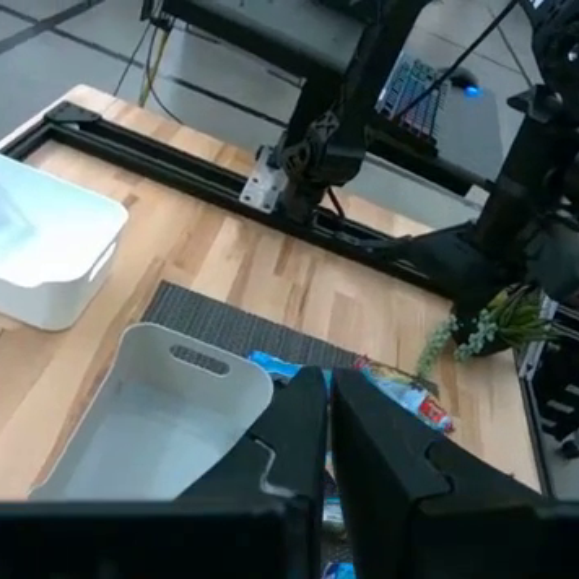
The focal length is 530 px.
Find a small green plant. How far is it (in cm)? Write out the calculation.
Pixel: (508, 326)
Edges: (427, 345), (539, 311)
Size in pixels = √((539 - 427)² + (345 - 311)²) = 117 px
Physical size ≈ 19.1 cm
Depth = focal length · physical size / size in pixels = 530 · 19.1 / 117 = 86.5 cm
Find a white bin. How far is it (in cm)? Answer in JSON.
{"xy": [5, 236], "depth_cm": 77.0}
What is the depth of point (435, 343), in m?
0.884
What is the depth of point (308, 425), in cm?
7.8
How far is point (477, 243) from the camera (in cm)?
45.3
